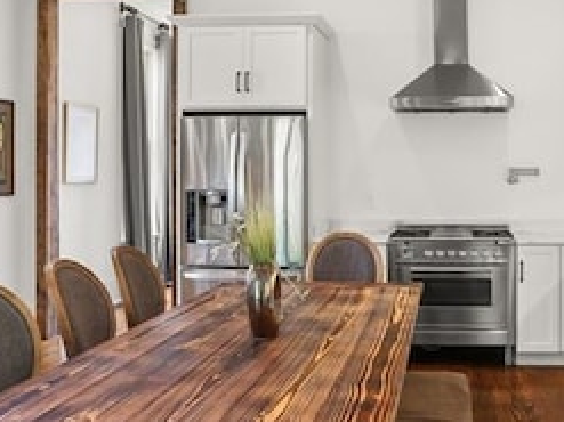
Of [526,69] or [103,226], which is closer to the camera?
[526,69]

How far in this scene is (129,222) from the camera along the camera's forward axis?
7.41 m

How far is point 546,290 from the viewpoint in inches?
179

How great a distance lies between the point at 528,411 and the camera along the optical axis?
378 centimetres

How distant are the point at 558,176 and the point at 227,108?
2.41m

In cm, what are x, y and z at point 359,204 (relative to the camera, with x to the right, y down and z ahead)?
(60, -5, 536)

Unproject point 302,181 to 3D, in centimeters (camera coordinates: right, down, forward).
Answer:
(16, -20, 487)

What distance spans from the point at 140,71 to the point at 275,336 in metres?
5.86

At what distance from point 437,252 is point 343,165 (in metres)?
1.08

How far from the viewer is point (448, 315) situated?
4705 mm

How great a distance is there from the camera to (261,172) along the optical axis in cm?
494

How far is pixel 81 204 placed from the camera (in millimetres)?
7030

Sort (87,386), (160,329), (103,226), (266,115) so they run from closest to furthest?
(87,386), (160,329), (266,115), (103,226)

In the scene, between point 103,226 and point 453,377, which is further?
point 103,226

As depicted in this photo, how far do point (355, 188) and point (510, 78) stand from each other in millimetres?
1411

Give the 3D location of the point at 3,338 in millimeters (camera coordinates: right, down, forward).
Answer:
(-757, 356, 2240)

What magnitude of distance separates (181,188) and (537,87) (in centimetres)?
263

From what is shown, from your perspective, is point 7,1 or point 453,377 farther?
point 7,1

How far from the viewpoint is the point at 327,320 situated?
246 centimetres

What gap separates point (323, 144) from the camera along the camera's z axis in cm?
524

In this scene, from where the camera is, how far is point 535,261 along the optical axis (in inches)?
180

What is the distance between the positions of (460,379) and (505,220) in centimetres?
278

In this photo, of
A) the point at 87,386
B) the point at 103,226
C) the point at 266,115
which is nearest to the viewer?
the point at 87,386
